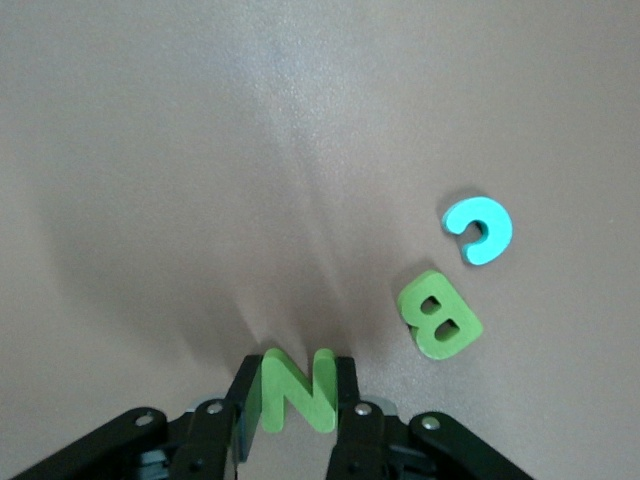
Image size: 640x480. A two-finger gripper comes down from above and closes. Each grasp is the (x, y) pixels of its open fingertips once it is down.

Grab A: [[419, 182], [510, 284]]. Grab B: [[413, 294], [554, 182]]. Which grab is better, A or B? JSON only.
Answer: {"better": "A", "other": "blocked"}

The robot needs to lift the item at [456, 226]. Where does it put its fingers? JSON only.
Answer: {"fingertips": [[429, 156], [519, 294]]}

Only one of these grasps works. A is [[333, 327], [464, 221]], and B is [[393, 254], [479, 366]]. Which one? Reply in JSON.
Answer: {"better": "B", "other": "slips"}

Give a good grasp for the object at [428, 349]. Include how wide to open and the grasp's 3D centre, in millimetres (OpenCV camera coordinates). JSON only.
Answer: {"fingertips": [[380, 253], [488, 369]], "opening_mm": 65, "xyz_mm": [45, 27, 154]}

